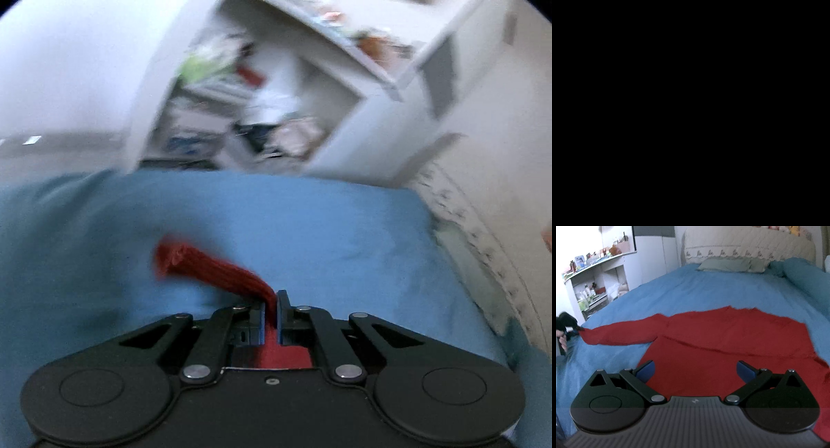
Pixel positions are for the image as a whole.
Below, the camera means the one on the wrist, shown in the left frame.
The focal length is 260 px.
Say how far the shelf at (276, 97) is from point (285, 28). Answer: about 28.3 cm
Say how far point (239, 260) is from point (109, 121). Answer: about 90.0 cm
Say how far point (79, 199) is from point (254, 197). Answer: about 20.8 cm
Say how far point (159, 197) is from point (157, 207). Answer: about 1.5 cm
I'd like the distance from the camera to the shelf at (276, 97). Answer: about 87.3 cm
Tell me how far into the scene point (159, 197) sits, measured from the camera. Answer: about 24.1 cm
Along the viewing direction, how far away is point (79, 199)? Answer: about 18.2 cm
